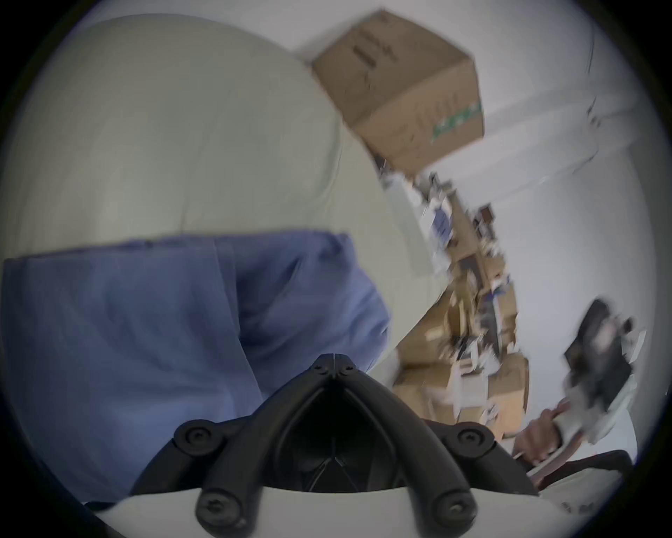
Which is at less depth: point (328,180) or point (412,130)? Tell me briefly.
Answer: Looks like point (328,180).
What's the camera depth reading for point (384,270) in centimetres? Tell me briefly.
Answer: Looks like 42.4 cm.
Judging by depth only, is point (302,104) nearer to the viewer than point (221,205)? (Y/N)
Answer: N
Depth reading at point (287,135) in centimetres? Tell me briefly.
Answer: Estimated at 30.0 cm.
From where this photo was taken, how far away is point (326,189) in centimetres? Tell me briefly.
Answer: Roughly 33.9 cm.
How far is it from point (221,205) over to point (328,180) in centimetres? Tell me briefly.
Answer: approx 23.3 cm
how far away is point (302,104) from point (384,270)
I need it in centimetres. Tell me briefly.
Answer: About 47.2 cm apart.
